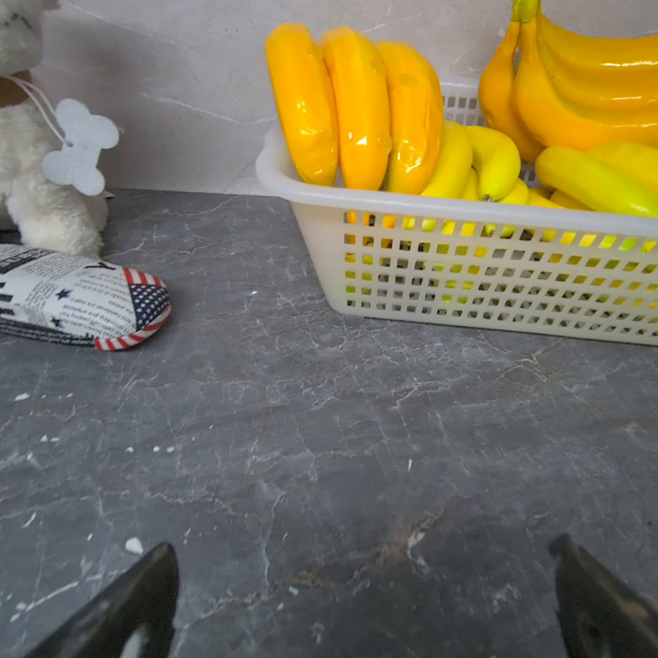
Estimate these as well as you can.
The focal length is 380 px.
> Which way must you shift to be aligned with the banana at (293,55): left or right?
Left.
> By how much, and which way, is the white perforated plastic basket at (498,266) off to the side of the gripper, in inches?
3 in to the right.
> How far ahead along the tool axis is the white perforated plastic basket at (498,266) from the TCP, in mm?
154 mm.
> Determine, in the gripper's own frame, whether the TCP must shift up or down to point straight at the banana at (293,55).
Up.
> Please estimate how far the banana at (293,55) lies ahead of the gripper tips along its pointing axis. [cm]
20 cm.
